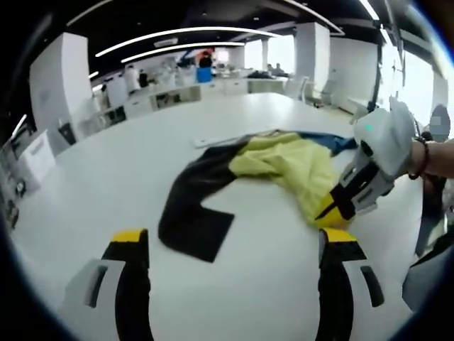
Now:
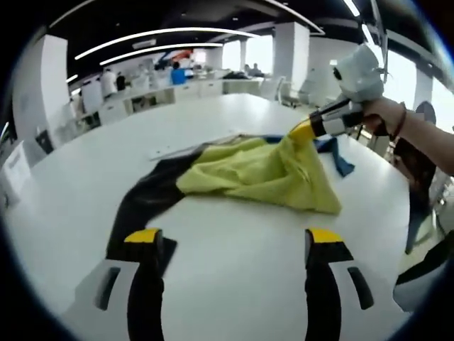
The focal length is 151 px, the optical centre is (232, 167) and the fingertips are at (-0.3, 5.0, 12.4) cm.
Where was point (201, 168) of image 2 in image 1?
[250, 155]
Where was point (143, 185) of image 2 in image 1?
[195, 168]
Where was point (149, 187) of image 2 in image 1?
[200, 170]
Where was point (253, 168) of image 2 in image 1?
[294, 158]
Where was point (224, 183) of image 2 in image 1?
[271, 168]
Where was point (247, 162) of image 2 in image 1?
[288, 152]
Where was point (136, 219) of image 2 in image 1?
[190, 199]
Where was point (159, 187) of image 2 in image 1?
[211, 170]
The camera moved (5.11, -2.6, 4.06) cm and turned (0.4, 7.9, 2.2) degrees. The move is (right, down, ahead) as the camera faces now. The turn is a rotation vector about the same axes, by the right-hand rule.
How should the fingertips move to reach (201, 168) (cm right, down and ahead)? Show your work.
In image 1: (250, 155)
Lens distortion: small
With the camera's turn undone = (250, 155) rotated by (-0.4, -7.9, -2.2) degrees = (229, 156)
Shift in x = 229 - 201 = 28 px
Pixels from centre = 229 - 232 = -3 px
Depth = (focal length * move right - pixels from centre * move ahead) / shift = (151 * 5.11 - (-3) * 4.06) / 28 = (771.61 - (-12.18)) / 28 = 783.79 / 28 = 28.0 cm
Right of the camera = (x - centre x) * depth / focal length = (201 - 232) * 28.0 / 151 = -5.7 cm
Down from the camera = (y - centre y) * depth / focal length = (168 - 167) * 28.0 / 151 = 0.2 cm
Offset = (right, down, depth) - fingertips = (-5.7, 0.2, 28.0) - (-0.3, 5.0, 12.4) = (-5.4, -4.8, 15.6) cm
Between the fingers? no
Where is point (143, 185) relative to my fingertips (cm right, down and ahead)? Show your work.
In image 1: (195, 168)
Lens distortion: too large to triangulate
Depth by eye: about 24.6 cm
Right of the camera: about -16.7 cm
Down from the camera: about 3.4 cm
Offset = (right, down, depth) - fingertips = (-16.7, 3.4, 24.6) - (-0.3, 5.0, 12.4) = (-16.4, -1.6, 12.2) cm
Between the fingers? no
